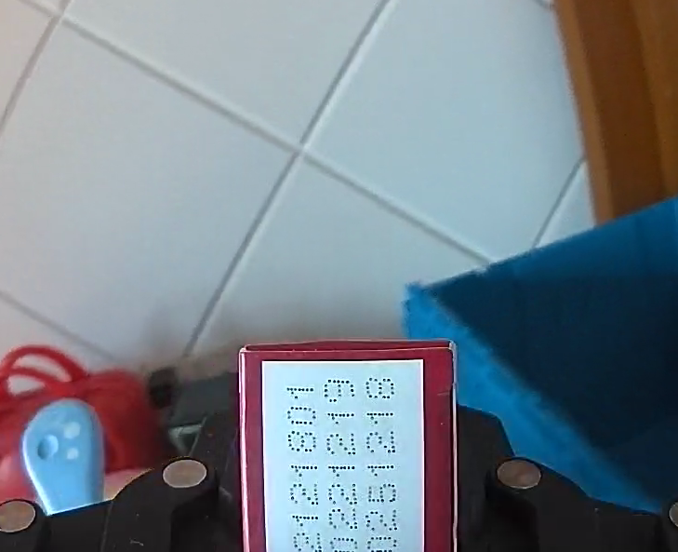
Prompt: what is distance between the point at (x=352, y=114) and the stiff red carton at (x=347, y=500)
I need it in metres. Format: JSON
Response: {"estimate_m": 0.795}

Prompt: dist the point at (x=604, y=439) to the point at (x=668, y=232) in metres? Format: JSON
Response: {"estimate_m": 0.268}

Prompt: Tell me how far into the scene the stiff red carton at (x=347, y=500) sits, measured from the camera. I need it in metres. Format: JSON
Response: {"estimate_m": 0.076}

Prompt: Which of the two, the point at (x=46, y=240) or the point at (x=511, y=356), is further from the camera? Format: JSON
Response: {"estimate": "point at (x=46, y=240)"}

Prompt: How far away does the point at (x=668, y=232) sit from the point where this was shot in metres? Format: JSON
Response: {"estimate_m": 0.608}

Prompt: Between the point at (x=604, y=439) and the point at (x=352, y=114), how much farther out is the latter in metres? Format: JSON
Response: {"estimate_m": 0.178}

